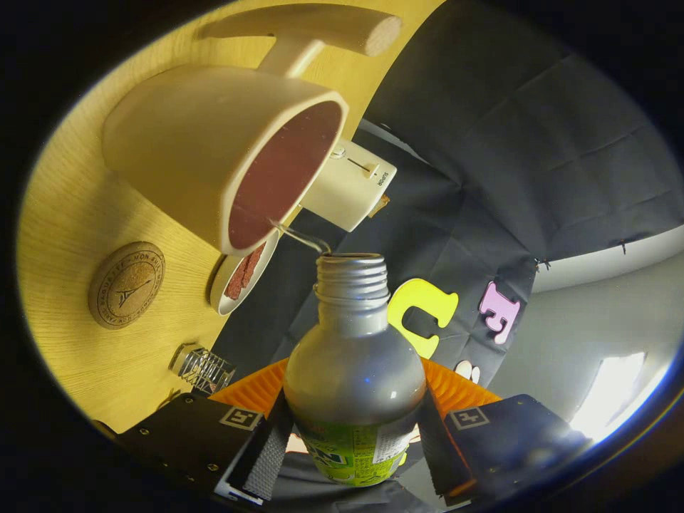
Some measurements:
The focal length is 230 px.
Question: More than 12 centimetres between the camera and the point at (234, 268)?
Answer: Yes

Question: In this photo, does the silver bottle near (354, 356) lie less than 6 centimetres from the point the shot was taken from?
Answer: No

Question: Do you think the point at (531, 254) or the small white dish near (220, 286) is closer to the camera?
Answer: The small white dish near (220, 286)

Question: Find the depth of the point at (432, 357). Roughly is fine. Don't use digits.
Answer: Seventy-four centimetres

